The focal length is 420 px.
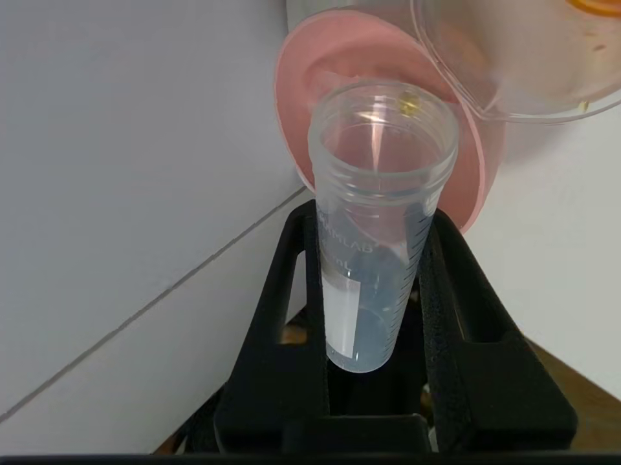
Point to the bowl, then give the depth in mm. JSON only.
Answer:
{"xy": [337, 51], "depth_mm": 261}

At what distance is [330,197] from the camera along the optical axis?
10.1 centimetres

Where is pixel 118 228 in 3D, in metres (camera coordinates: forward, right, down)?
(0.315, -0.141, -0.003)

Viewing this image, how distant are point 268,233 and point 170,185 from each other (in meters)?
0.169

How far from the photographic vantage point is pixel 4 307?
283 mm

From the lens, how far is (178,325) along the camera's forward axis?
44.2 cm

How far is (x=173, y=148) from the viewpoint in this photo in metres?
0.313

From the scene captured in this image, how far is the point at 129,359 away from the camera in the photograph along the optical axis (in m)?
0.408

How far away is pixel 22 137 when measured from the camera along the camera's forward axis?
234 mm

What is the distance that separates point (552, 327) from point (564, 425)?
12.37 inches

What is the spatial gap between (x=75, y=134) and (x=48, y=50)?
1.94 inches

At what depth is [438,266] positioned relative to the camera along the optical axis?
3.92 inches

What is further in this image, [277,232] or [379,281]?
[277,232]

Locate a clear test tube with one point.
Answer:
(376, 213)

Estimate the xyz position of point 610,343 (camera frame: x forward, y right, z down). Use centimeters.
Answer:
(29.5, 22.3, 8.3)

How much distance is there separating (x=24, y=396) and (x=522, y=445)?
0.384 m

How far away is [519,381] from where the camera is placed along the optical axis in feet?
0.225

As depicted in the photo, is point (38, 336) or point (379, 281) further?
point (38, 336)

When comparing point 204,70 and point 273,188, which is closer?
point 204,70
